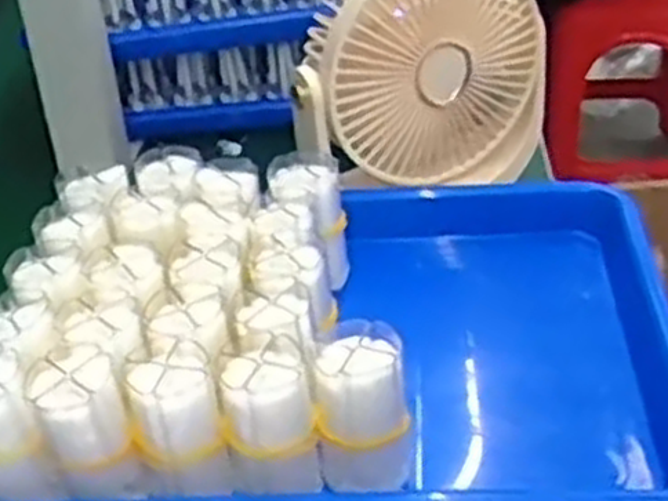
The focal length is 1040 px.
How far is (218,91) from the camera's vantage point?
0.78m

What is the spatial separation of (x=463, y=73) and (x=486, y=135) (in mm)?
56

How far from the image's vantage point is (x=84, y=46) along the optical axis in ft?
2.19

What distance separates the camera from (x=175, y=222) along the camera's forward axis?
19.98 inches

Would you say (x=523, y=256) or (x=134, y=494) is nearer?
(x=134, y=494)

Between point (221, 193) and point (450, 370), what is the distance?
0.15 meters

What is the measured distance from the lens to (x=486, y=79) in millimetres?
616

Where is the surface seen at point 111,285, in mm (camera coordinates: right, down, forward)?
(-102, 16, 477)

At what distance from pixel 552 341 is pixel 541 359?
0.02 m

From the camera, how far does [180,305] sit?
46.3 cm

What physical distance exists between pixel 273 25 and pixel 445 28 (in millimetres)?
143

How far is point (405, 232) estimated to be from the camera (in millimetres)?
603

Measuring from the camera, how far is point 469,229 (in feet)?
1.99

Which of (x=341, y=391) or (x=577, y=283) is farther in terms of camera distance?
(x=577, y=283)

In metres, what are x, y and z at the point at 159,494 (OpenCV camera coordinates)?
(-0.074, 0.103, 0.445)

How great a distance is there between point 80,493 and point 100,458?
0.02 metres

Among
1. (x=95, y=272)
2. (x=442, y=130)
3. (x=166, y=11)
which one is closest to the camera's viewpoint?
(x=95, y=272)

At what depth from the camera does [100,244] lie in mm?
511

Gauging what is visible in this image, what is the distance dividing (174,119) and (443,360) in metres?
0.32

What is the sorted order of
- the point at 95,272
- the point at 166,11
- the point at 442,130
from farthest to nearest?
1. the point at 166,11
2. the point at 442,130
3. the point at 95,272

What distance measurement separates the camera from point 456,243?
0.60 meters

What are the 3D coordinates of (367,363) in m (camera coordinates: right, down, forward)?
(0.013, 0.045, 0.414)

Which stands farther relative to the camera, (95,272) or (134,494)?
(95,272)
